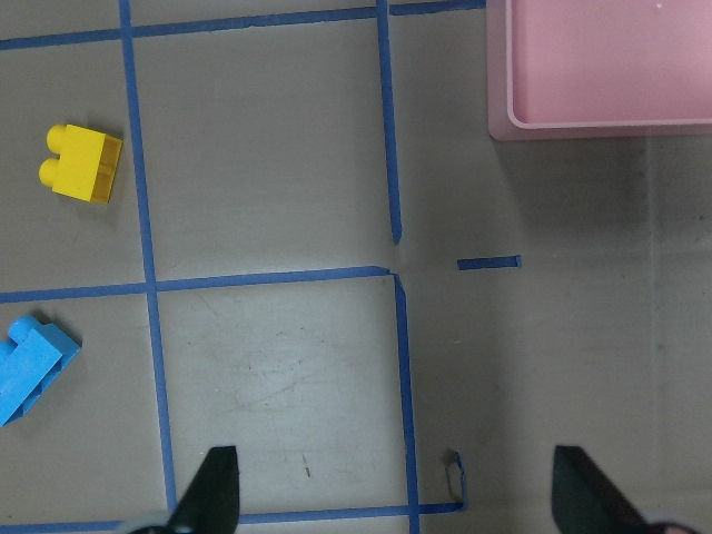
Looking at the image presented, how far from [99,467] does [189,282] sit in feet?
0.69

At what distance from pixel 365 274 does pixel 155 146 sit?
234mm

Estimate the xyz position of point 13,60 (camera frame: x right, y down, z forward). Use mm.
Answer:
(-327, -198, 487)

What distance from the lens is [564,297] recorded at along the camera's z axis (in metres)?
0.49

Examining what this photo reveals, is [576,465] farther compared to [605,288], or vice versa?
[605,288]

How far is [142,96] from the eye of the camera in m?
0.49

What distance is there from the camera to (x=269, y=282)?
0.50 metres

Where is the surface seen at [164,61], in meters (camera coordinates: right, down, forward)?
(-0.183, -0.195, 0.483)

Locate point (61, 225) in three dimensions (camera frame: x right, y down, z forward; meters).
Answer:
(-0.287, -0.042, 0.497)

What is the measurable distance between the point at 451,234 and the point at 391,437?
206mm

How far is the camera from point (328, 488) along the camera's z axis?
1.671 feet

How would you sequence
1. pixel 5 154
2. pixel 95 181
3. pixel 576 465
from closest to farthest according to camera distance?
1. pixel 576 465
2. pixel 95 181
3. pixel 5 154

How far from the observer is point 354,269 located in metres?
0.49

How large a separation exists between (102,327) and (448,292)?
33.7 cm

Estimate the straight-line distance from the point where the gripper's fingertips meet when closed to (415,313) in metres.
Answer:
0.34

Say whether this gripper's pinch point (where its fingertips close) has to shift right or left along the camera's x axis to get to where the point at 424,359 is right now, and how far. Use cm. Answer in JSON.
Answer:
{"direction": "right", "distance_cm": 5.1}

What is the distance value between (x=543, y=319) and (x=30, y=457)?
0.52 metres

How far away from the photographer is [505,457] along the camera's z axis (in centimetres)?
50.2

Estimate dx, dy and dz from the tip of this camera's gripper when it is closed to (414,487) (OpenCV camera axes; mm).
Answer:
(42, 157, 347)

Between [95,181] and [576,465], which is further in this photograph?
[95,181]

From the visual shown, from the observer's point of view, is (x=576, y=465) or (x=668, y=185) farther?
(x=668, y=185)

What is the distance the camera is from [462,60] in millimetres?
476

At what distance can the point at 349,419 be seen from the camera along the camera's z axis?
0.50 m

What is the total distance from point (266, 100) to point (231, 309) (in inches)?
7.92

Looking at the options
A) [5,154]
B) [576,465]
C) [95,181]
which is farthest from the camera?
[5,154]

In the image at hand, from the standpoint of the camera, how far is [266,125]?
485 mm

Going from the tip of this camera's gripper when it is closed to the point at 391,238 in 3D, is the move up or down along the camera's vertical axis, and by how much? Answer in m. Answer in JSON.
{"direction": "up", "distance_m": 0.086}
